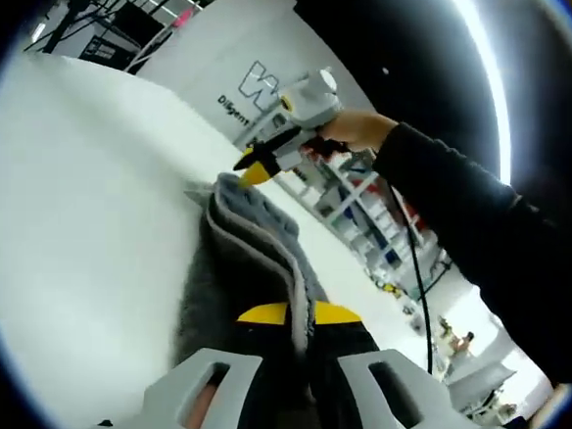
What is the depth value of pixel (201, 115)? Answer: about 222.0 cm
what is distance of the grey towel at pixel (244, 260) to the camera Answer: about 15.2 cm
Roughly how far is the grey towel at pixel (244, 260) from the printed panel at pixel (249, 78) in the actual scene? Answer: about 270.4 cm
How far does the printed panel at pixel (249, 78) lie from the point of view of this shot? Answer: about 218.5 cm
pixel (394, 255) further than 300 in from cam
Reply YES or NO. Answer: NO
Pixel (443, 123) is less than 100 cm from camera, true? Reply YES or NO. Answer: NO
